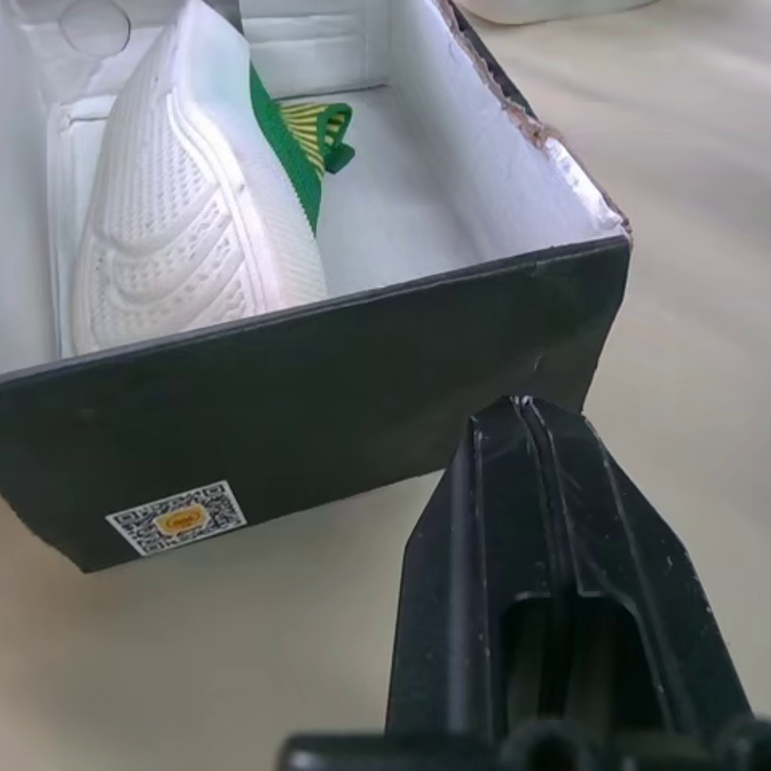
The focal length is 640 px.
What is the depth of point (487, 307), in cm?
11.9
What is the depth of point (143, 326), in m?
0.14
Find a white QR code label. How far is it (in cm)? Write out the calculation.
Position in the image: (203, 513)
Edge pixels: (124, 537), (236, 502)
Apparent span = √((236 − 124)² + (537 − 502)²) = 117 px
Physical span ≈ 2.4 cm
Distance = focal length × physical span / apparent span = 640 × 2.4 / 117 = 13.1 cm
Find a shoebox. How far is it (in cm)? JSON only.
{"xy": [474, 248], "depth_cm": 20.4}
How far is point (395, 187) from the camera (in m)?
0.22
